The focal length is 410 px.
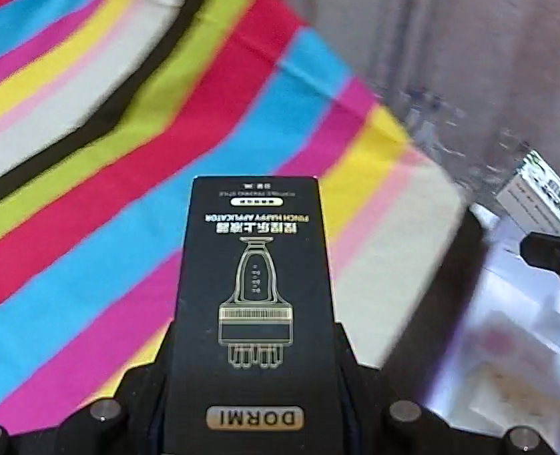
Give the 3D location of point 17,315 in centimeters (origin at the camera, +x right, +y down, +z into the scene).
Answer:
(-18.7, 6.3, 24.5)

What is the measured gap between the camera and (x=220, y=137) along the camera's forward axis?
39.6 cm

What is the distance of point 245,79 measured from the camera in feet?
1.249

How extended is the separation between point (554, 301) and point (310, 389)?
1.281 feet

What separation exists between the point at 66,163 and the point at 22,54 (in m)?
0.198

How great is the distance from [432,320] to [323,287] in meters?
0.224

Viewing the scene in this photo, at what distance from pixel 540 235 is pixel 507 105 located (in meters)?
0.738

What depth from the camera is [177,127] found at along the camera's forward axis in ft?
1.303

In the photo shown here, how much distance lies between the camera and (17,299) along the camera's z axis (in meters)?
0.253

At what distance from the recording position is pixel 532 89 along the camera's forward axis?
0.711 metres

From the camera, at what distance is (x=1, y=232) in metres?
0.297

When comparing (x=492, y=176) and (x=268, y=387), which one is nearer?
(x=268, y=387)

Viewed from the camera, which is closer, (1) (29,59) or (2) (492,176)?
(1) (29,59)

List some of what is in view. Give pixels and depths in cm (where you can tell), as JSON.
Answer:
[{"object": "black DORMI box", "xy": [255, 317], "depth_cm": 9.1}, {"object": "white box", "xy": [545, 197]}, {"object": "striped round table", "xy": [18, 184], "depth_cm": 34.1}, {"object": "white bin", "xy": [552, 344], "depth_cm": 33.8}]

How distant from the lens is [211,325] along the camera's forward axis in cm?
9.0

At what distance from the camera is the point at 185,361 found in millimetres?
85

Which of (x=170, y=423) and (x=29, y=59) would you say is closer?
(x=170, y=423)

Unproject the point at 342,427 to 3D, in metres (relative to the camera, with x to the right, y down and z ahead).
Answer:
(0.014, 0.042, 0.078)
